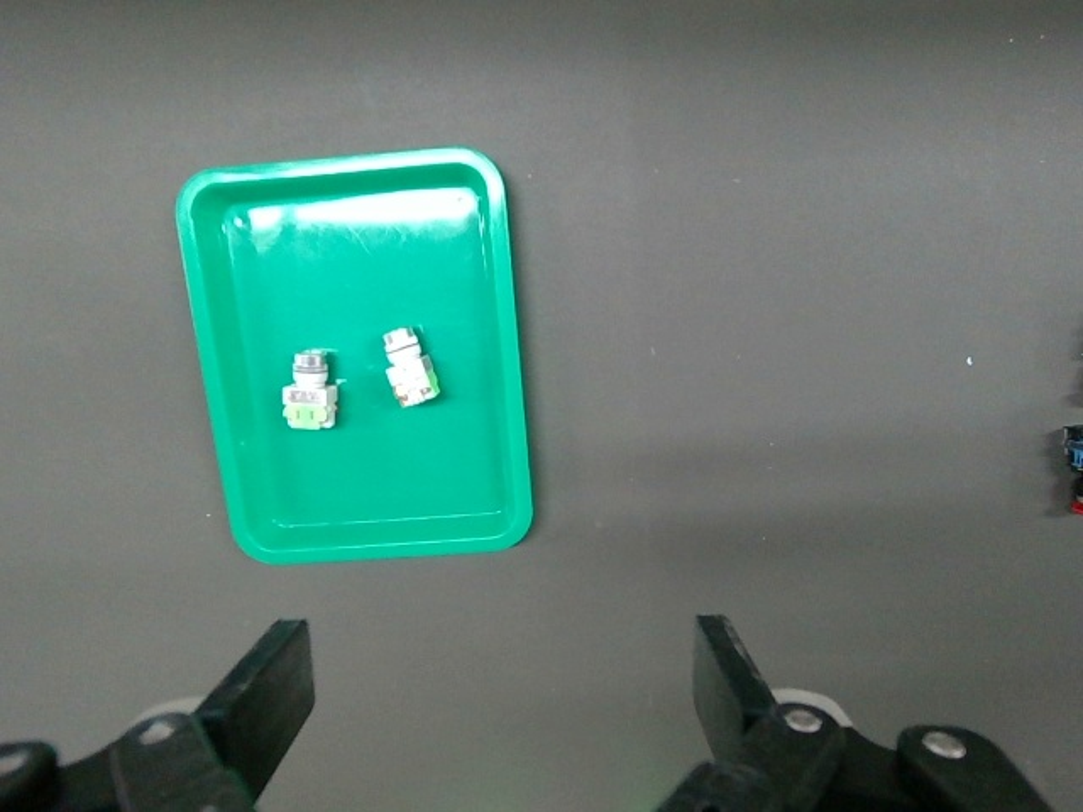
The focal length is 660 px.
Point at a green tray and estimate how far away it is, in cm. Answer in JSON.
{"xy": [335, 252], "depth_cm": 54.9}
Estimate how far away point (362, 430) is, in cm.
57.8
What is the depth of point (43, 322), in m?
0.568
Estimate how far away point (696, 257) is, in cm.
54.3
